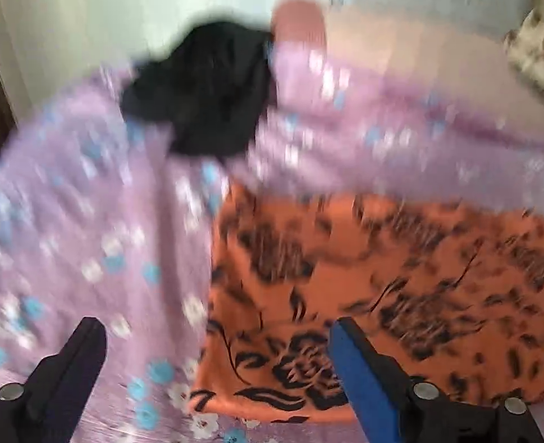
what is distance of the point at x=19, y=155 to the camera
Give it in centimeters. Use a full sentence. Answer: Relative to the camera, the point at x=19, y=155 sits at a depth of 51.7cm.
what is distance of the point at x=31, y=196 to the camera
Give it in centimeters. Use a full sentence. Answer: Relative to the camera, the point at x=31, y=196 sits at a depth of 43.3cm.
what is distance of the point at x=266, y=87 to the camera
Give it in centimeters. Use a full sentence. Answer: Relative to the camera, the point at x=266, y=87 sits at a depth of 59.2cm.
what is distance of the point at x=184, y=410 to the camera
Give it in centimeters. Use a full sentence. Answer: Relative to the camera, the point at x=184, y=410 sits at a depth of 23.7cm.
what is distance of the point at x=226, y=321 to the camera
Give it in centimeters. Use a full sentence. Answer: Relative to the camera, the point at x=226, y=321 sits at a depth of 26.6cm.
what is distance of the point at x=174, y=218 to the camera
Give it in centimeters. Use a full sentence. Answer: Relative to the camera, the point at x=174, y=218 sits at a depth of 40.4cm.
